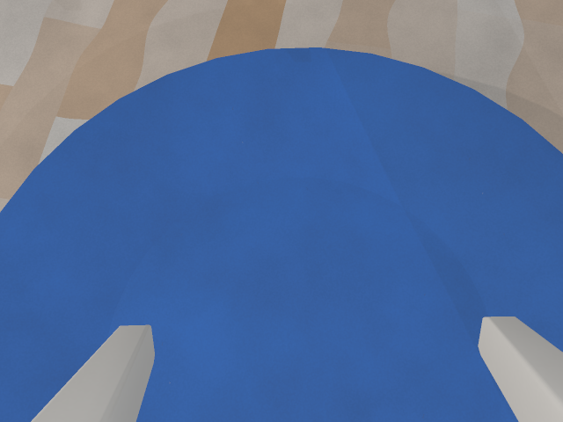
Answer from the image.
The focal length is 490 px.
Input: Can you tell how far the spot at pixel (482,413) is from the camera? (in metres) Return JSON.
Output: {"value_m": 0.179}
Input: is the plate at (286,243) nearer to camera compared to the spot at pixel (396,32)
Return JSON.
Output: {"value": true}
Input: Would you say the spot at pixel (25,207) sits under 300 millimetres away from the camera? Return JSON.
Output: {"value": true}
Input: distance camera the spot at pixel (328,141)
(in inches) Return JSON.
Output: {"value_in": 8.3}
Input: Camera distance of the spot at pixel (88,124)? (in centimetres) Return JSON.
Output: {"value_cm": 20.7}
